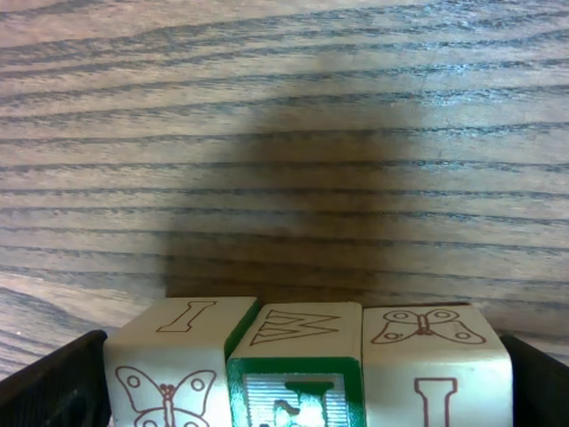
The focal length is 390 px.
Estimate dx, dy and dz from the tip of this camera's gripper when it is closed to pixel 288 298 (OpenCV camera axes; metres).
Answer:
(-0.005, -0.010, 0.018)

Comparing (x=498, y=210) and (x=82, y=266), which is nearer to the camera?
(x=498, y=210)

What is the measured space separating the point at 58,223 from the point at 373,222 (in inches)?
3.82

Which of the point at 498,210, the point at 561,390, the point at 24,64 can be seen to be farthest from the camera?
the point at 24,64

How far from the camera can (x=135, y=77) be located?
0.112m

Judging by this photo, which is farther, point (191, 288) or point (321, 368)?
point (191, 288)

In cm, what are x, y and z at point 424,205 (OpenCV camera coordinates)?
(3.8, -0.2, 10.1)

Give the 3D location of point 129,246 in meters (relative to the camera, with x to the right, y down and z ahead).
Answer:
(-0.047, 0.010, 0.121)

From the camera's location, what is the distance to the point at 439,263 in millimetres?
103

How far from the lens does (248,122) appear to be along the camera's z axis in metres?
0.107

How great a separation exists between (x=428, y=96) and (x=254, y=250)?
0.064 metres

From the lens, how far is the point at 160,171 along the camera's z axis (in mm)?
115

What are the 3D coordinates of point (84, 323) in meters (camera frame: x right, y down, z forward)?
(-0.064, 0.035, 0.129)

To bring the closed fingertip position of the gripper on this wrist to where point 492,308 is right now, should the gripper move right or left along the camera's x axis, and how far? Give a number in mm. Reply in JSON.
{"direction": "right", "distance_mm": 51}

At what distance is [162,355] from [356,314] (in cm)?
4.6

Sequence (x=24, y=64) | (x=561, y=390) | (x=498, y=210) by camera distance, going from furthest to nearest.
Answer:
1. (x=24, y=64)
2. (x=498, y=210)
3. (x=561, y=390)

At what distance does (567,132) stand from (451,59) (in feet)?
0.113

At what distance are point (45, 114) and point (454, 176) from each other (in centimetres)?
12.0

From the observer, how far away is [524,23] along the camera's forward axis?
89mm

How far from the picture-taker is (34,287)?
130mm

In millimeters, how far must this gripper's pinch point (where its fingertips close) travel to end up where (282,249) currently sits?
30

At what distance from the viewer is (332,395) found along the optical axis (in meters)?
0.073

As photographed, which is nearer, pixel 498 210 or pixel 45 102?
pixel 498 210

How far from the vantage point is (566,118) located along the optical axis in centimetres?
9.1

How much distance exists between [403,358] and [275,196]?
0.055 m

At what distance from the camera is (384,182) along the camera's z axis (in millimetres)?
102

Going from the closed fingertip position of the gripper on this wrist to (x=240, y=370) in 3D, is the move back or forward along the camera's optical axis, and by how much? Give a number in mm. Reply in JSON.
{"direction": "back", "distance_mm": 18}
